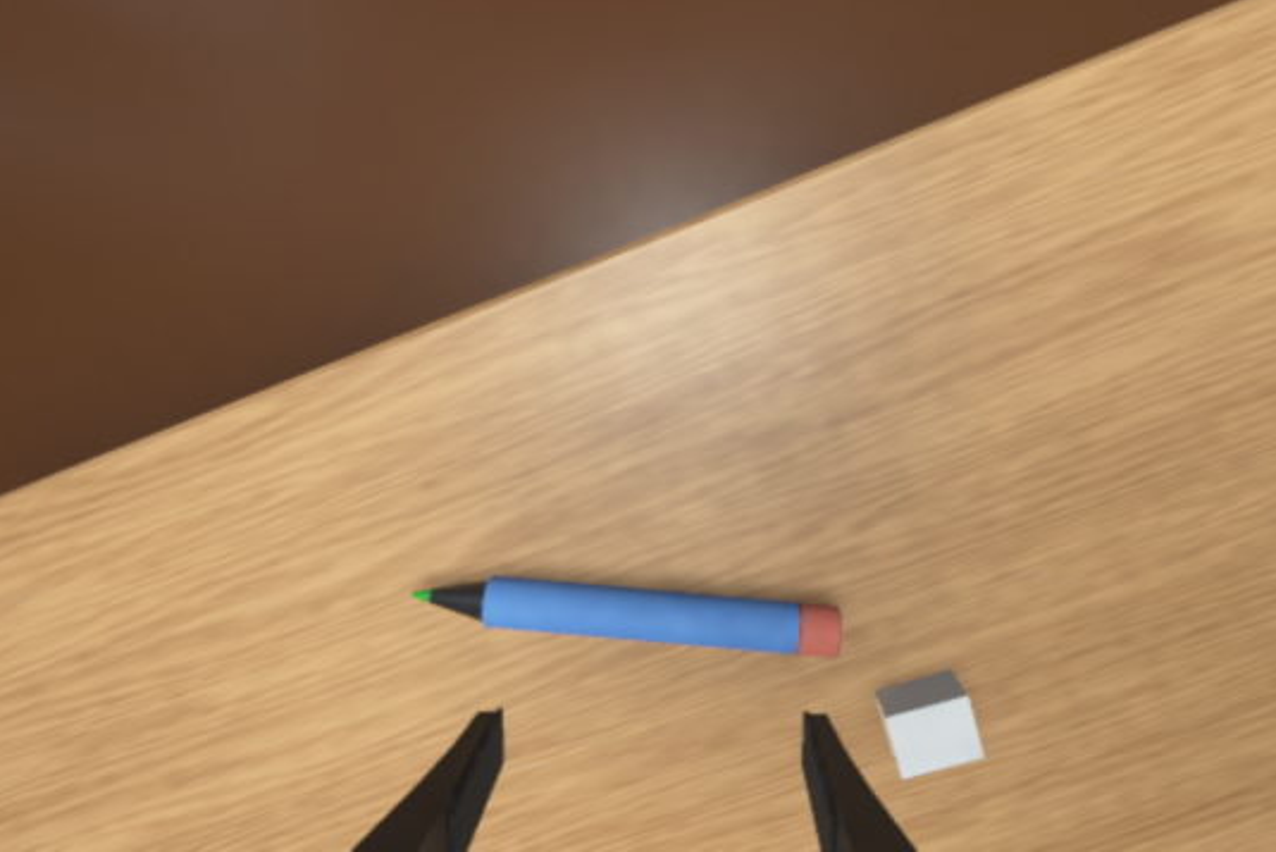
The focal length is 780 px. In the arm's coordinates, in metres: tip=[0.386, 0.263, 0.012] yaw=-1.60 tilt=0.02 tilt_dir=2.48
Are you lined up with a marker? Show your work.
Marker: at (645, 614)
Where the gripper would land: (672, 567)
Error right in the picture ≈ -0.008 m
Error up in the picture ≈ -0.009 m
Picture right, in the arm's axes = (cos(yaw), sin(yaw)) = (cos(-1.60), sin(-1.60)) = (-0.029, -1.000)
Picture up, in the arm's axes = (-sin(yaw), cos(yaw)) = (1.000, -0.029)
Move = error right × picture right + error up × picture up = -0.008 × (-0.029, -1.000) + (-0.009) × (1.000, -0.029) = (-0.009, 0.008) m
Target = tip + move = (0.386, 0.263) + (-0.009, 0.008) = (0.377, 0.271) m
Length of the move = √((-0.009)² + 0.008²) = 0.012 m
Lined up (within 0.02 m)? 0.012 < 0.02, so yes
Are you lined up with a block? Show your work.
Block: at (928, 724)
Where the gripper would land: (672, 567)
Error right in the picture ≈ 0.082 m
Error up in the picture ≈ -0.044 m
Picture right, in the arm's axes = (cos(yaw), sin(yaw)) = (cos(-1.60), sin(-1.60)) = (-0.029, -1.000)
Picture up, in the arm's axes = (-sin(yaw), cos(yaw)) = (1.000, -0.029)
Move = error right × picture right + error up × picture up = 0.082 × (-0.029, -1.000) + (-0.044) × (1.000, -0.029) = (-0.046, -0.081) m
Target = tip + move = (0.386, 0.263) + (-0.046, -0.081) = (0.340, 0.182) m
Length of the move = √((-0.046)² + (-0.081)²) = 0.093 m
Lined up (within 0.02 m)? 0.093 ≥ 0.02, so no
